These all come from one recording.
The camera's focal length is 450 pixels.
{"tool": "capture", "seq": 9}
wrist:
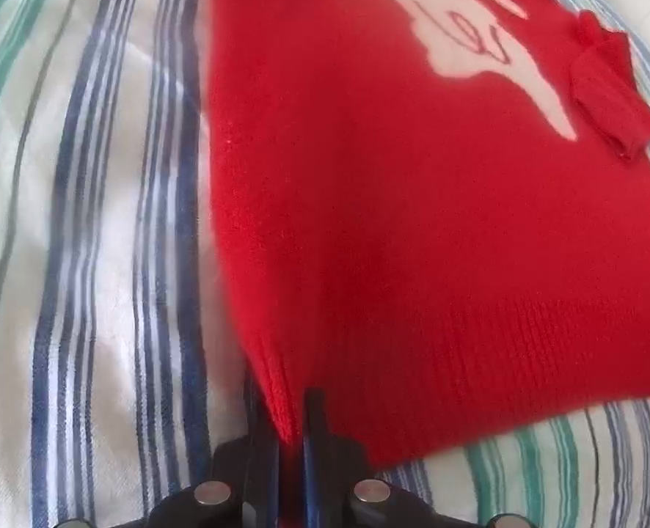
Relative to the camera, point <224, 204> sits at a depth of 13.0 cm.
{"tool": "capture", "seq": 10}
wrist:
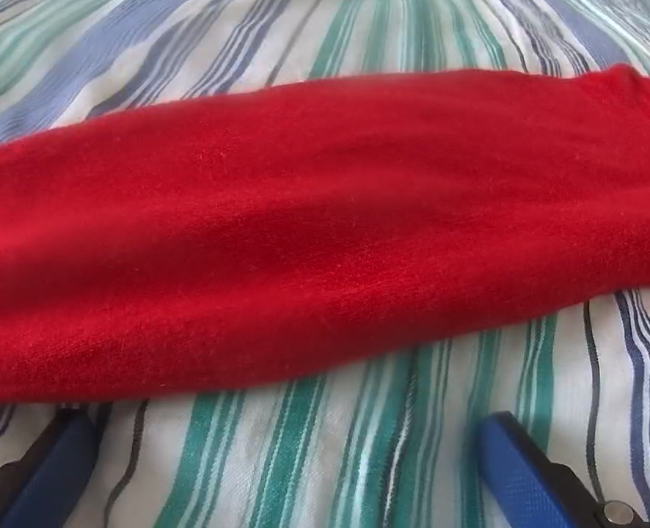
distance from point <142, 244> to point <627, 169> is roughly 18.4 cm
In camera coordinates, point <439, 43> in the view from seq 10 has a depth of 20.9 cm.
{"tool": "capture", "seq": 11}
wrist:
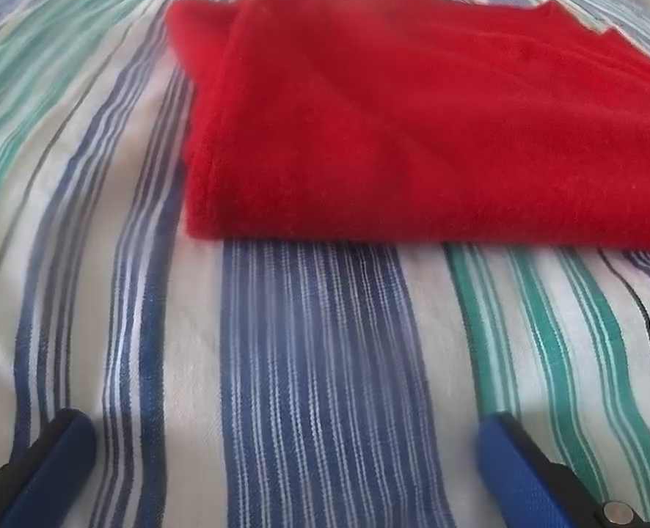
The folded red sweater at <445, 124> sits 14.5 cm from the camera.
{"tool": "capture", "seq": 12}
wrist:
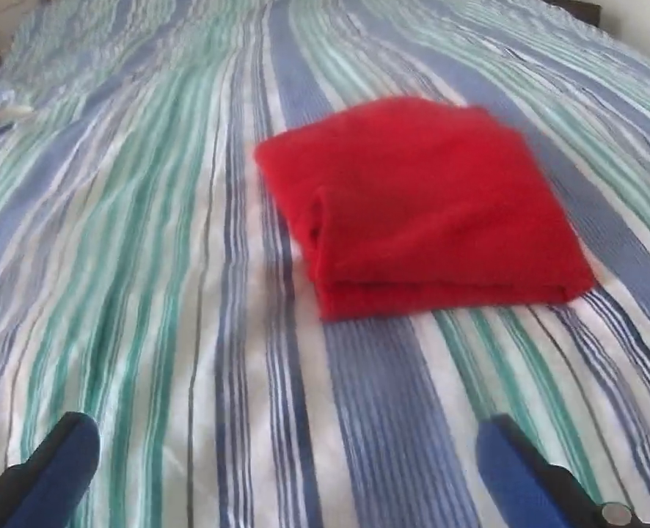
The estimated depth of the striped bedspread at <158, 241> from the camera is 31.3 cm.
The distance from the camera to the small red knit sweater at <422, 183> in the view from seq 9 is 17.0 cm.
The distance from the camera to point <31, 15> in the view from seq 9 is 14.1 cm.
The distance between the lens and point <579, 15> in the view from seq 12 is 132.9 cm.
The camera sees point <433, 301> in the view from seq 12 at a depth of 25.3 cm.
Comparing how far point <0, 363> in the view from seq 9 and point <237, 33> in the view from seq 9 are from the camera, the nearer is point <0, 363> in the view from seq 9.
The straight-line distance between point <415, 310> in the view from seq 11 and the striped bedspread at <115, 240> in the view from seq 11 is 8.1 cm.
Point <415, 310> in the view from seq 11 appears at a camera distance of 10.8 cm.
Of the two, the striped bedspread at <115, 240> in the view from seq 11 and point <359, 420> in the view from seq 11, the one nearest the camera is point <359, 420> in the view from seq 11.
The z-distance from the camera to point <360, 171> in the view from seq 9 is 16.0 cm.
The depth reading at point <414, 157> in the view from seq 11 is 12.9 cm.
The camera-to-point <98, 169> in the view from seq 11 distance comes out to 13.7 cm.
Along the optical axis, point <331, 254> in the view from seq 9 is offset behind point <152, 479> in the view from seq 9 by 4.5 cm.
